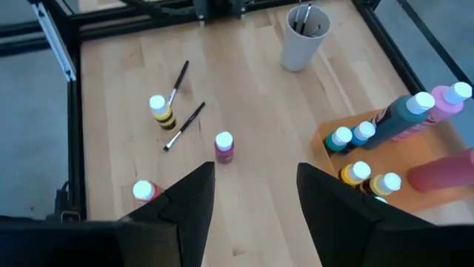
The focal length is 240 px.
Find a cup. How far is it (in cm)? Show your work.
Pixel: (300, 44)
Endpoints: (284, 35), (321, 41)
Span in the image = √((321 - 284)² + (41 - 35)²) = 37 px
Physical span ≈ 7.2 cm
Distance from the camera = focal length · physical span / span in the image = 240 · 7.2 / 37 = 46.7 cm
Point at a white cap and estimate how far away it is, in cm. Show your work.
Pixel: (420, 102)
Endpoints: (415, 94), (425, 111)
Span in the image = √((425 - 415)² + (111 - 94)²) = 20 px
Physical span ≈ 2.8 cm
Distance from the camera = focal length · physical span / span in the image = 240 · 2.8 / 20 = 33.6 cm
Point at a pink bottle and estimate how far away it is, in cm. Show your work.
Pixel: (446, 173)
Endpoints: (439, 158), (444, 188)
Span in the image = √((444 - 439)² + (188 - 158)²) = 30 px
Physical span ≈ 5.0 cm
Distance from the camera = focal length · physical span / span in the image = 240 · 5.0 / 30 = 40.0 cm
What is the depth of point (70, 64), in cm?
52.4
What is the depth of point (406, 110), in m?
0.369
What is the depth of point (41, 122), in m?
1.379
